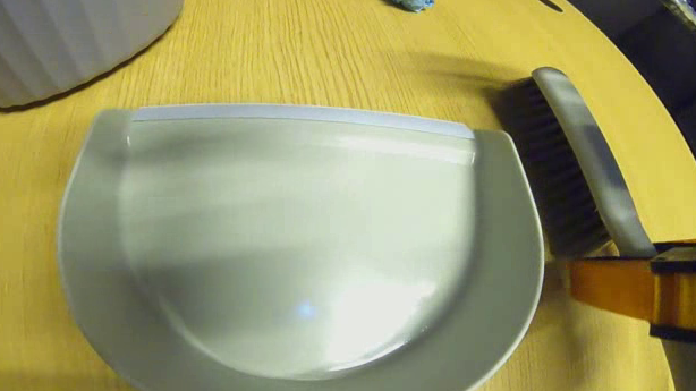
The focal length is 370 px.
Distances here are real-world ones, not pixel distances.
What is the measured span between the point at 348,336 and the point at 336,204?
5.8 centimetres

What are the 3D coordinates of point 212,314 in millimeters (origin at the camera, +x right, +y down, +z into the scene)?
(-50, 49, 120)

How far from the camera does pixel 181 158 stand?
136mm

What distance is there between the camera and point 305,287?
5.13 inches

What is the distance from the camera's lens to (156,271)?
121mm

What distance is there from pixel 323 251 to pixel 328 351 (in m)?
0.04

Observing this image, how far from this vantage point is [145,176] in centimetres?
13.1

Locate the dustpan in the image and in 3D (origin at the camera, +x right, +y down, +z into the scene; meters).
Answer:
(300,243), at (-0.018, 0.020, 0.136)

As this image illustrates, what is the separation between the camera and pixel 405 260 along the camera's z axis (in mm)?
140

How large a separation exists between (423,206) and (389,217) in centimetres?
1.6

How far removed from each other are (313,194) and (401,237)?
4.0cm

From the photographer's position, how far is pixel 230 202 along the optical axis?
13.6 cm

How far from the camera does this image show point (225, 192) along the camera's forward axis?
0.14 meters

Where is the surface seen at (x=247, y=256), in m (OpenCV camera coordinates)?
(-0.038, 0.025, 0.131)

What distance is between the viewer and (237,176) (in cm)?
13.9
